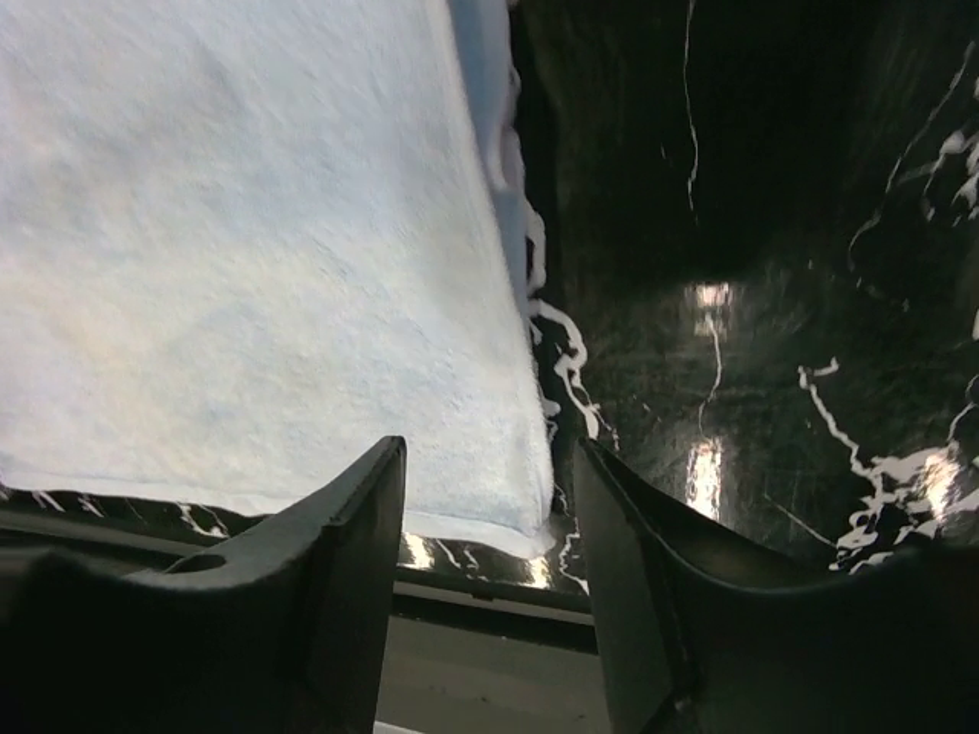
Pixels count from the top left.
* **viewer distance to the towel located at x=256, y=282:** 217 mm
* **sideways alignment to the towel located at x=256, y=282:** Left: 85 mm
